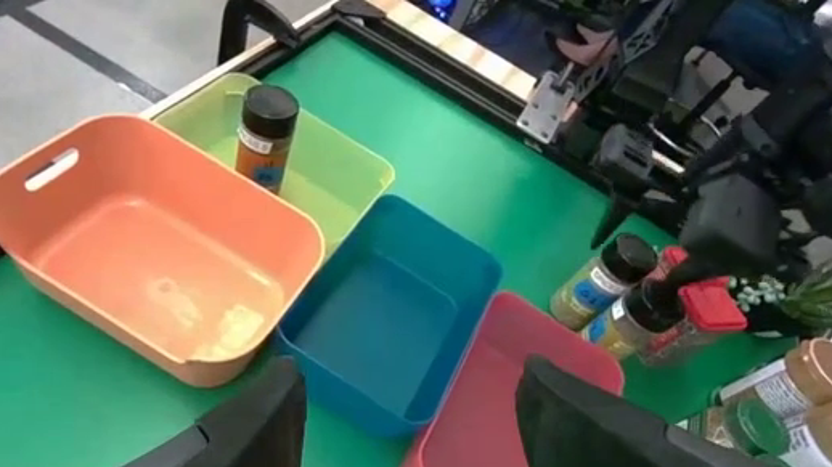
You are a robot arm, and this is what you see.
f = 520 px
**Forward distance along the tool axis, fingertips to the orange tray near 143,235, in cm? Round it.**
33 centimeters

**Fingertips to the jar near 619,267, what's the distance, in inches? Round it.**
16 inches

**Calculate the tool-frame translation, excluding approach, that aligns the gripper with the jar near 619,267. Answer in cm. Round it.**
Right by 22 centimeters / down by 8 centimeters

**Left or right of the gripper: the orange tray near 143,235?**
Left

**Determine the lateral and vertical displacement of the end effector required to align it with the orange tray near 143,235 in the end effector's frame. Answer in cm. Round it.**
Left by 19 centimeters / down by 5 centimeters

